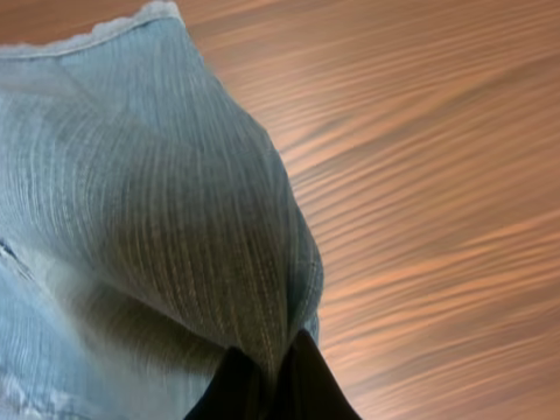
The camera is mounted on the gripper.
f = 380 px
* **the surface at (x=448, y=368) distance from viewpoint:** 30 centimetres.
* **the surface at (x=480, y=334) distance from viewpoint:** 30 centimetres.
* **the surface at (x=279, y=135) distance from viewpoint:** 28 centimetres.
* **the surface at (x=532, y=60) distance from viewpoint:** 30 centimetres.
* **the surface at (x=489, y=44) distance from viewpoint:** 30 centimetres.
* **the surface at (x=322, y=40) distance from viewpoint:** 28 centimetres.
